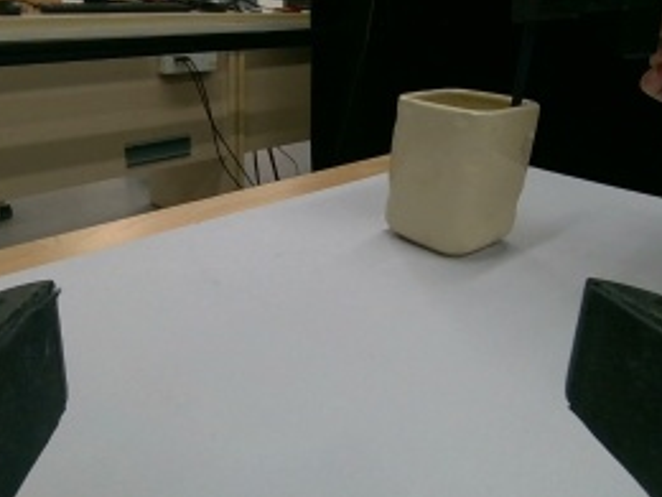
Ranking the spot at pixel [309, 426] and the spot at pixel [232, 121] by depth, the farther comes out as the spot at pixel [232, 121].
From the lens, the spot at pixel [128, 373] is about 0.271 m away.
The estimated depth of the spot at pixel [80, 126] from the camera is 1.364 m.
The camera is separated from the spot at pixel [187, 337] by 0.305 m.
